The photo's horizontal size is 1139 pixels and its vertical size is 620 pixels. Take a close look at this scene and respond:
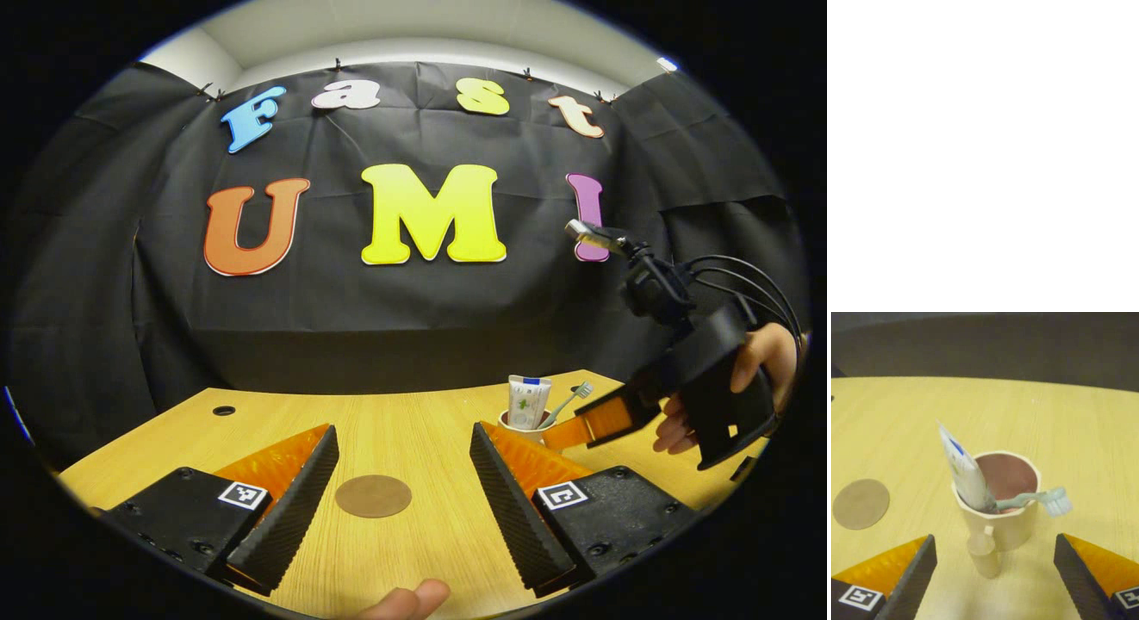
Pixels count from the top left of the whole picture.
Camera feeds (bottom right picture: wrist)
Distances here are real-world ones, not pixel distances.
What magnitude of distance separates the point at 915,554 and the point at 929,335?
50.8cm

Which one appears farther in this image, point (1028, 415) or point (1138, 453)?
point (1028, 415)

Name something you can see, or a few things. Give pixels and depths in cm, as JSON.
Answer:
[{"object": "cup", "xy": [1005, 517], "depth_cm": 17.7}, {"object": "counter", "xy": [1130, 474], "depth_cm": 30.6}, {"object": "toothpaste", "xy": [966, 477], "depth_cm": 14.8}]

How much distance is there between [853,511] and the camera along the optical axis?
0.303m

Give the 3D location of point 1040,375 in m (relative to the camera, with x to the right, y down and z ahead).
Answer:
(0.121, -0.223, 0.480)

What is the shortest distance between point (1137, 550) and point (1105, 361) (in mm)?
404

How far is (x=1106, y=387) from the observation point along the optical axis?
1.493 ft

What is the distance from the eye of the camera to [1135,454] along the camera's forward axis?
1.081 feet

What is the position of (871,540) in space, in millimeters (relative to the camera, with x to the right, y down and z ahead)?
(-146, 114, 272)

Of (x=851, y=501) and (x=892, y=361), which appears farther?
(x=892, y=361)

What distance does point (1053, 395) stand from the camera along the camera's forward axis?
46.1 centimetres

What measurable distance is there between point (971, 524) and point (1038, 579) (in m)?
0.110

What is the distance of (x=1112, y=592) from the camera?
0.077m

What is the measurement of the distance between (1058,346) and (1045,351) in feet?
0.097

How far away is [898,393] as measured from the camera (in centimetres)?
51.6

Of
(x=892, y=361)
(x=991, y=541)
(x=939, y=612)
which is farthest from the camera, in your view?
(x=892, y=361)

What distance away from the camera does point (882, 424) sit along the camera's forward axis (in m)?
0.439

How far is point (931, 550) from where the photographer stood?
0.466 ft
